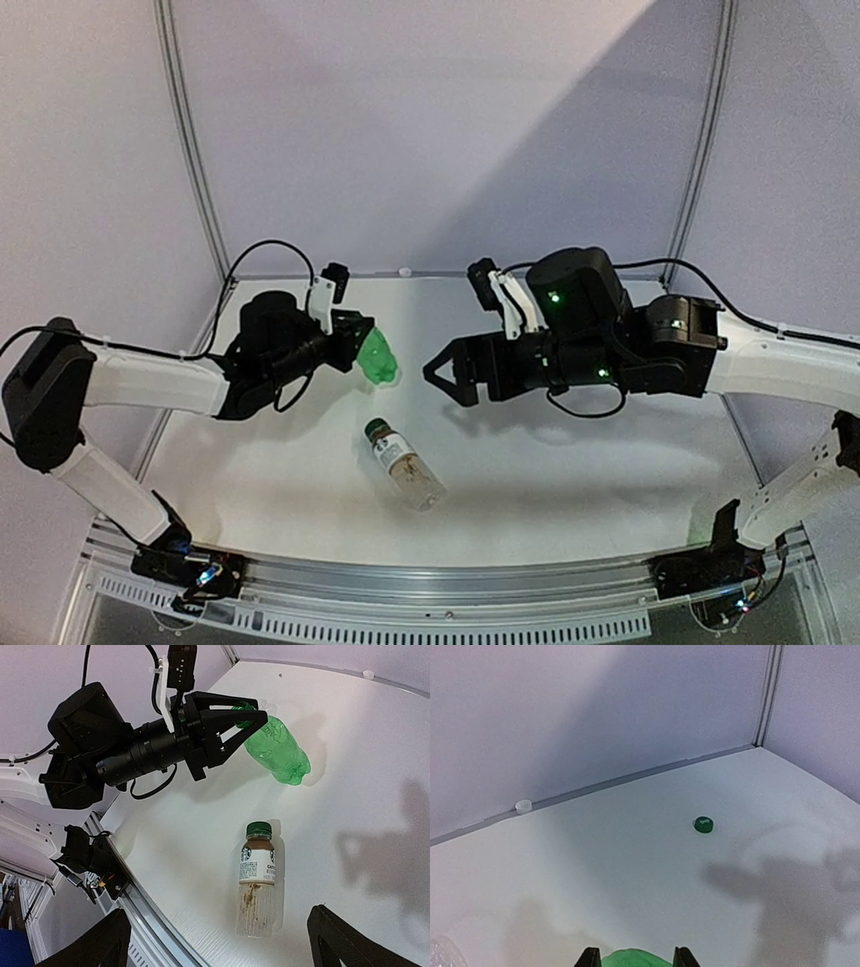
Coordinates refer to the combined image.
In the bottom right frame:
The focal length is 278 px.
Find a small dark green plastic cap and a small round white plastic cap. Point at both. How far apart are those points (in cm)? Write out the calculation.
Small dark green plastic cap: pixel (703, 824), depth ≈ 43.4 cm
Small round white plastic cap: pixel (524, 807), depth ≈ 47.3 cm
Offset across the image ≈ 31.0 cm
Depth offset = 47.3 - 43.4 = 3.9 cm
Total distance = √(offset across the image² + depth offset²) = √(31.0² + 3.9²) = 31.2 cm
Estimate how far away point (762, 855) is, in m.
0.395
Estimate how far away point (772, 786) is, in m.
0.566
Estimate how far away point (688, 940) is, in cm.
28.5
